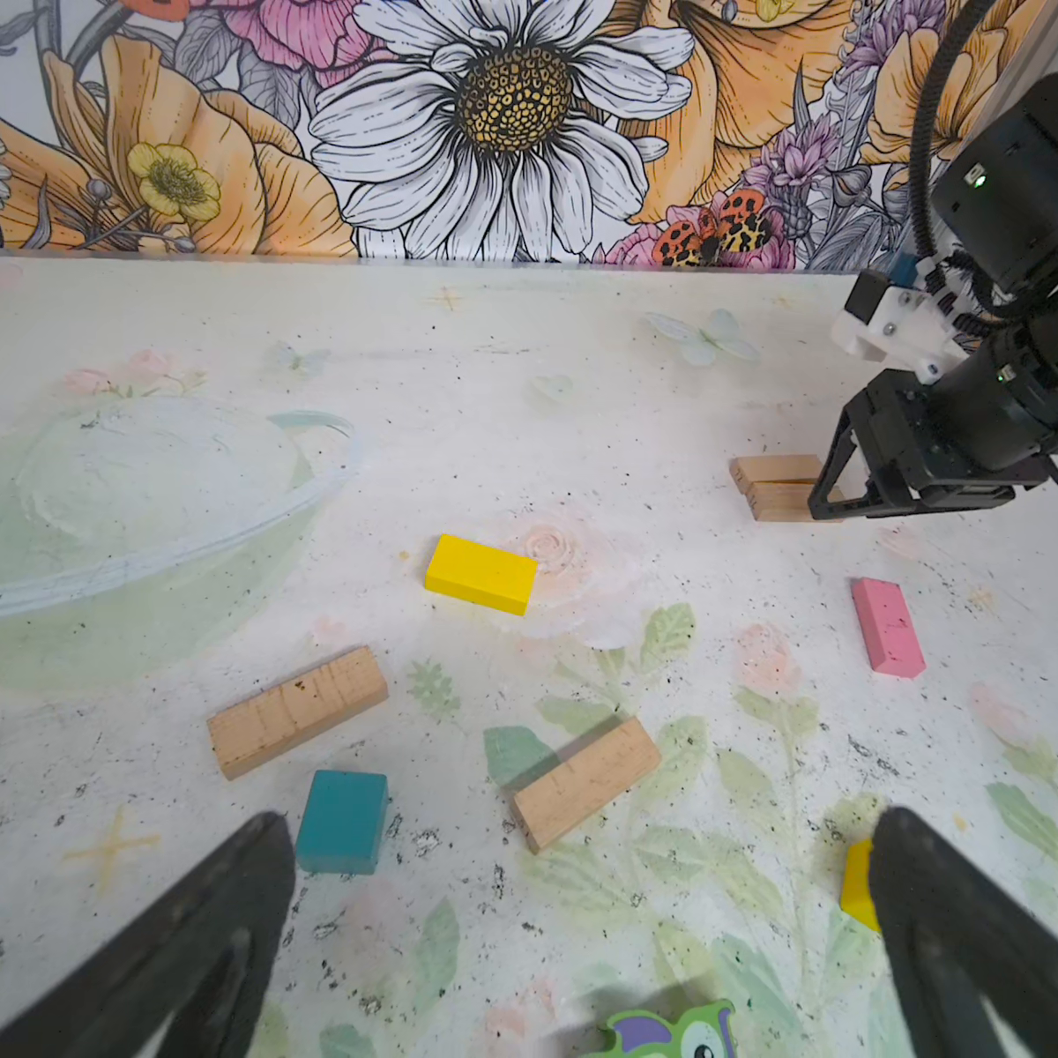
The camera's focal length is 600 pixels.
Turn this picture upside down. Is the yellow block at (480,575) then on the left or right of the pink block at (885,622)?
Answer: right
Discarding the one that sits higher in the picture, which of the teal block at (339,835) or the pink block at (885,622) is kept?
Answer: the teal block
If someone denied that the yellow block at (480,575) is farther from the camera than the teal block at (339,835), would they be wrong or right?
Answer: wrong
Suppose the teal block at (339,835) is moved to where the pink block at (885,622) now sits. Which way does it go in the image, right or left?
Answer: right
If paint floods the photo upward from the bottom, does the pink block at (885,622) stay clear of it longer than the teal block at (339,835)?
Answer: yes
